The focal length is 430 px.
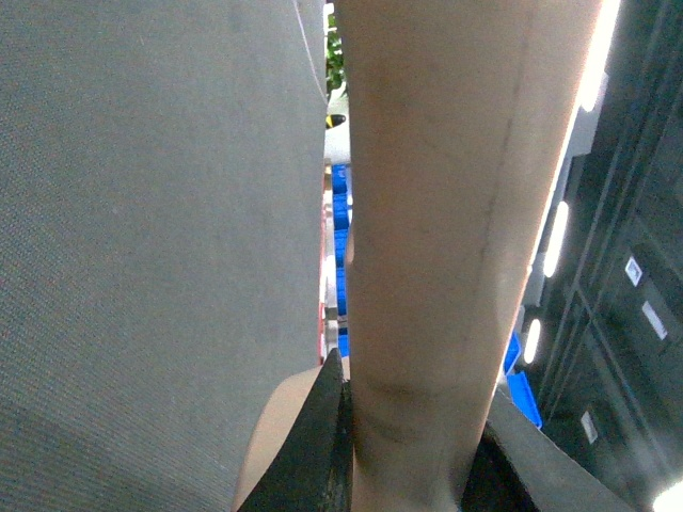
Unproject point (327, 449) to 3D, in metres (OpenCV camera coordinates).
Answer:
(-0.004, 0.028, 0.066)

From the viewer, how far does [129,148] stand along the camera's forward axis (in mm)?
262

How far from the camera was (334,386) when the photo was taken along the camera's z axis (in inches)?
3.27

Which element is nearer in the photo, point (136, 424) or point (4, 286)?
point (4, 286)

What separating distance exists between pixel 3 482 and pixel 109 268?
4.15 inches

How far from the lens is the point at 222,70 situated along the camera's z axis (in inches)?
17.73

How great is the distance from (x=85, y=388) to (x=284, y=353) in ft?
0.980

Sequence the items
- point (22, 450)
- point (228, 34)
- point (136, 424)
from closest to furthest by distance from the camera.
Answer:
1. point (22, 450)
2. point (136, 424)
3. point (228, 34)

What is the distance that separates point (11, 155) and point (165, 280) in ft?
0.369

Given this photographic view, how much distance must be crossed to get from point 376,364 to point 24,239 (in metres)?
0.187

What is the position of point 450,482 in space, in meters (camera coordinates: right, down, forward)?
(0.017, 0.038, 0.076)

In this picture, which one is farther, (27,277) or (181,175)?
(181,175)

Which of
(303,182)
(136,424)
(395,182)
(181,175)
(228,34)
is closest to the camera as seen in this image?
(395,182)

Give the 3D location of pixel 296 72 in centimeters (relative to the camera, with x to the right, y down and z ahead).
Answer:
(-11.6, -39.8, 87.4)

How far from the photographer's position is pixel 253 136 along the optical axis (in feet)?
1.700

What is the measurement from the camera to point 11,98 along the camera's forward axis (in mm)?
187

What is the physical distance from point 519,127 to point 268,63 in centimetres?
69.3

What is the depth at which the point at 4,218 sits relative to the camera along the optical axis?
6.89 inches

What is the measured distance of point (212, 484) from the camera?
288 millimetres

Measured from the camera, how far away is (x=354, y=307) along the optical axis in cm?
6.3

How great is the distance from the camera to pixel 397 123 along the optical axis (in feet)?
0.161

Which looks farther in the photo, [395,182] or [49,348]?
[49,348]

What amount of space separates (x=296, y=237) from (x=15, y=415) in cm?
49.5
